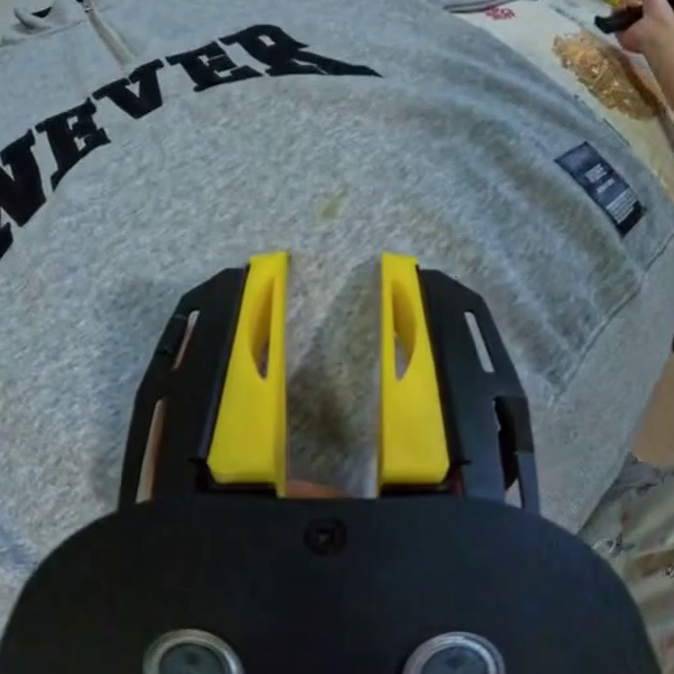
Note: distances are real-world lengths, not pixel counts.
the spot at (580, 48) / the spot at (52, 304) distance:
89.8 centimeters
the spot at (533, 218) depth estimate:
29.7 centimeters
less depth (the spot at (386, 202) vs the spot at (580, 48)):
the spot at (386, 202)
